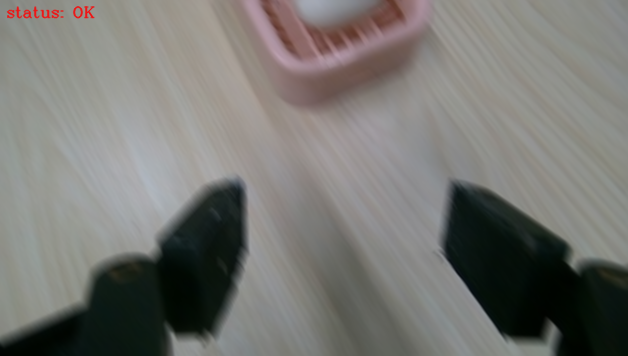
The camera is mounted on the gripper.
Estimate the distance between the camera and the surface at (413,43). It's about 164 mm away.
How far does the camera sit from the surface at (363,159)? 172 mm, roughly.
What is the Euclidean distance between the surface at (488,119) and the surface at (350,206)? Just about 93 mm.
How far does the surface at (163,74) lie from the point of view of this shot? Looks like 180 mm.
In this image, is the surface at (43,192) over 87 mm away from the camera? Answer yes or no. Yes
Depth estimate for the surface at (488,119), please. I'd estimate 180 mm.
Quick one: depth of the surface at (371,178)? Looks like 170 mm.
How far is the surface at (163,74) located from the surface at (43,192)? Looks like 86 mm.
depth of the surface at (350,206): That's 166 mm.
